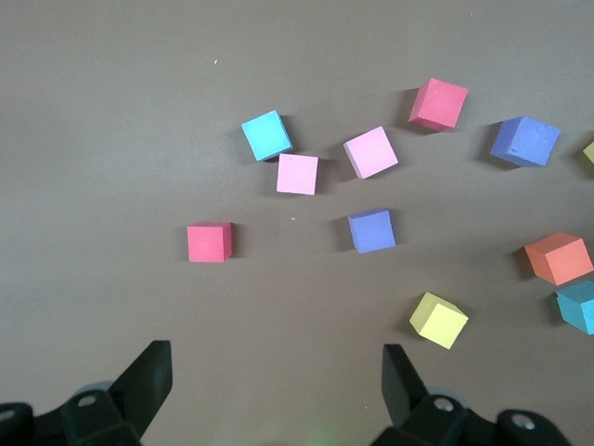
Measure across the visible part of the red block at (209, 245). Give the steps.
True span ≈ 6.4 cm
Opposite edges: (209, 222), (209, 261)
Span in the image = 261 − 222 = 39 px
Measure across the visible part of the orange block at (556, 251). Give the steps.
True span ≈ 8.0 cm
Opposite edges: (549, 235), (568, 279)
Span in the image = √((568 − 549)² + (279 − 235)²) = 48 px
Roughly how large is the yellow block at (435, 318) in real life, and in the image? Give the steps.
True span ≈ 7.6 cm
Opposite edges: (417, 308), (458, 332)
Span in the image = √((458 − 417)² + (332 − 308)²) = 48 px
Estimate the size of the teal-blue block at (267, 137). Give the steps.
True span ≈ 6.4 cm
Opposite edges: (259, 117), (275, 156)
Span in the image = √((275 − 259)² + (156 − 117)²) = 42 px
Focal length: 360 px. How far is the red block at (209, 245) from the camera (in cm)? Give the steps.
Distance from the camera = focal length × true span ÷ span in the image = 360 × 6.4 ÷ 39 = 59.1 cm
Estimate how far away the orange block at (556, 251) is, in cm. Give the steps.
Distance from the camera = focal length × true span ÷ span in the image = 360 × 8.0 ÷ 48 = 60.0 cm
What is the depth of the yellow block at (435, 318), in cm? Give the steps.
Distance from the camera = focal length × true span ÷ span in the image = 360 × 7.6 ÷ 48 = 57.0 cm
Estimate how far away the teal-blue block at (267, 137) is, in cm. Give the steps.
Distance from the camera = focal length × true span ÷ span in the image = 360 × 6.4 ÷ 42 = 54.9 cm
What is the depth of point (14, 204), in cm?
65.1
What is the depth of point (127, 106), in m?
0.62
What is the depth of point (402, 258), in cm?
64.0
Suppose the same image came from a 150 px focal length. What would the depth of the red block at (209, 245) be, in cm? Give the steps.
Distance from the camera = focal length × true span ÷ span in the image = 150 × 6.4 ÷ 39 = 24.6 cm
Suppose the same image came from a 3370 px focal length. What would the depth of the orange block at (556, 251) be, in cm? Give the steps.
Distance from the camera = focal length × true span ÷ span in the image = 3370 × 8.0 ÷ 48 = 561.7 cm
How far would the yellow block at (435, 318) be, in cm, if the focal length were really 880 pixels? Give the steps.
Distance from the camera = focal length × true span ÷ span in the image = 880 × 7.6 ÷ 48 = 139.3 cm
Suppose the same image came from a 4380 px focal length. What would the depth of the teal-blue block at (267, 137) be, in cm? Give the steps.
Distance from the camera = focal length × true span ÷ span in the image = 4380 × 6.4 ÷ 42 = 667.4 cm
